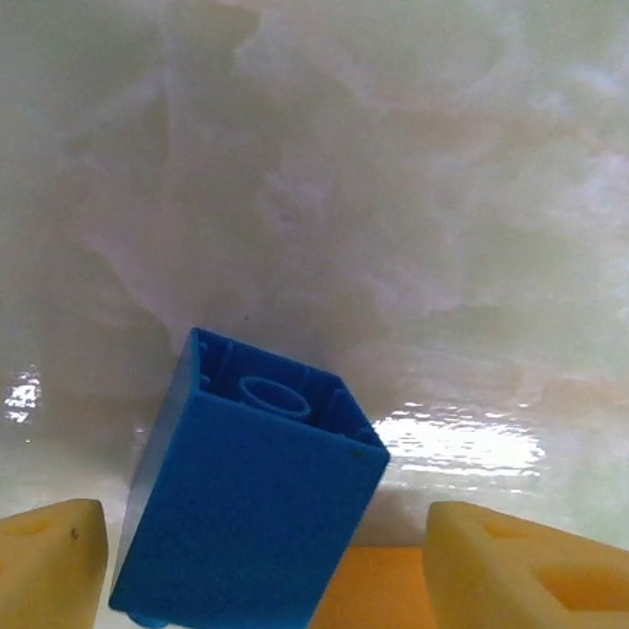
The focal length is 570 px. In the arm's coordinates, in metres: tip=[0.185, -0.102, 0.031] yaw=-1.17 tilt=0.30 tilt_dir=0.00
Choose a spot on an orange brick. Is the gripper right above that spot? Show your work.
Orange brick: pixel (381, 606)
Going straight down, the gripper lands at: (264, 493)
Offset right in the picture ≈ 0.024 m
Offset up in the picture ≈ -0.029 m
Picture right, in the arm's axes = (cos(yaw), sin(yaw)) = (cos(-1.17), sin(-1.17)) = (0.390, -0.921)
Picture up, in the arm's axes = (-sin(yaw), cos(yaw)) = (0.921, 0.390)
Move = offset right × picture right + offset up × picture up = 0.024 × (0.390, -0.921) + (-0.029) × (0.921, 0.390) = (-0.017, -0.033) m
New position = tip + move = (0.185, -0.102) + (-0.017, -0.033) = (0.168, -0.135) m
Distance to move = √((-0.017)² + (-0.033)²) = 0.037 m
Lined up (within 0.02 m)? 0.037 ≥ 0.02, so no
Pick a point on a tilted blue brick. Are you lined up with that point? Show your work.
Tilted blue brick: pixel (245, 492)
Going straight down, the gripper lands at: (264, 493)
Offset right in the picture ≈ -0.004 m
Offset up in the picture ≈ 0.006 m
Picture right, in the arm's axes = (cos(yaw), sin(yaw)) = (cos(-1.17), sin(-1.17)) = (0.390, -0.921)
Picture up, in the arm's axes = (-sin(yaw), cos(yaw)) = (0.921, 0.390)
Move = offset right × picture right + offset up × picture up = -0.004 × (0.390, -0.921) + 0.006 × (0.921, 0.390) = (0.004, 0.006) m
New position = tip + move = (0.185, -0.102) + (0.004, 0.006) = (0.189, -0.096) m
Distance to move = √(0.004² + 0.006²) = 0.007 m
Lined up (within 0.02 m)? 0.007 < 0.02, so yes
